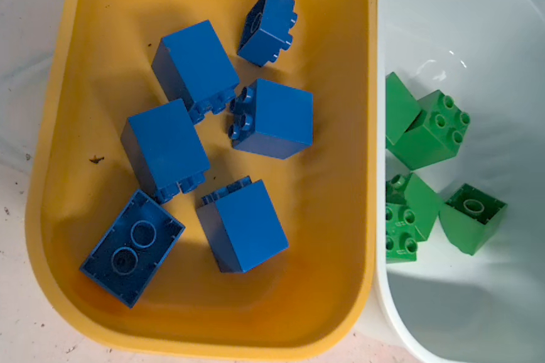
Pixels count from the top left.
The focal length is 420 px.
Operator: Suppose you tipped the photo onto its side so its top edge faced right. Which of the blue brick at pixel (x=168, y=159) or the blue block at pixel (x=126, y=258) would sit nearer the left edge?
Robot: The blue block
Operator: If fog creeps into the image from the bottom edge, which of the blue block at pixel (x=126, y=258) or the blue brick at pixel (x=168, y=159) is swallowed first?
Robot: The blue block
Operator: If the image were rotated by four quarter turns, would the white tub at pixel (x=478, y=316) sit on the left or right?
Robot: Right
